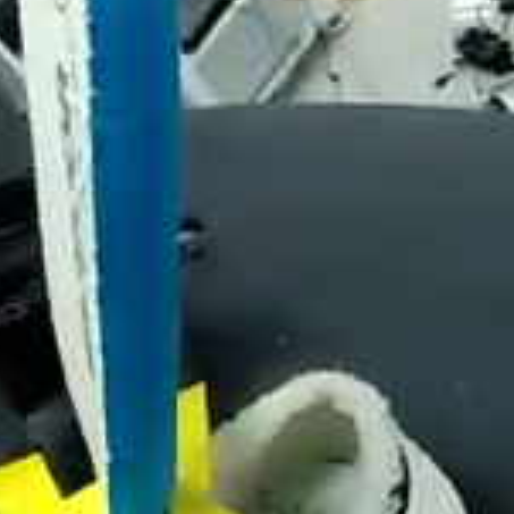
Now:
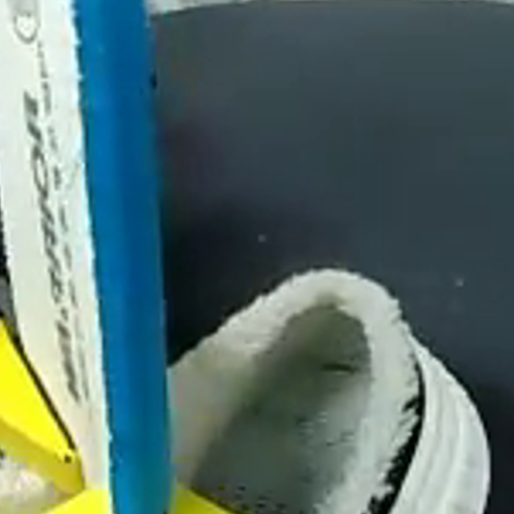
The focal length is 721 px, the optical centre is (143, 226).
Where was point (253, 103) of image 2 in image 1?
[273, 205]
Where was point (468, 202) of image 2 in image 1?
[469, 309]
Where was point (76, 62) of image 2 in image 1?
moved
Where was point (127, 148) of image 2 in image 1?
moved
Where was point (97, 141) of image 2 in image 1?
moved
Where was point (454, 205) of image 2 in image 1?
[456, 312]
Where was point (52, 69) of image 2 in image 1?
moved
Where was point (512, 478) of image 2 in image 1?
out of view
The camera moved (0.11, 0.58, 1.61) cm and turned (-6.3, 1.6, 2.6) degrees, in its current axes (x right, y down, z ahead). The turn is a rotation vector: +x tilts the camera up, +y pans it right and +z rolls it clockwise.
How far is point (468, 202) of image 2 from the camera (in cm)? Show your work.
Match in image 1: (469, 309)
Lens distortion: too large to triangulate
Depth by eye ≈ 20.6 cm
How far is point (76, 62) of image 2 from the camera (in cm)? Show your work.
Match in image 1: it moved, so can't triangulate
Depth by eye ≈ 7.6 cm
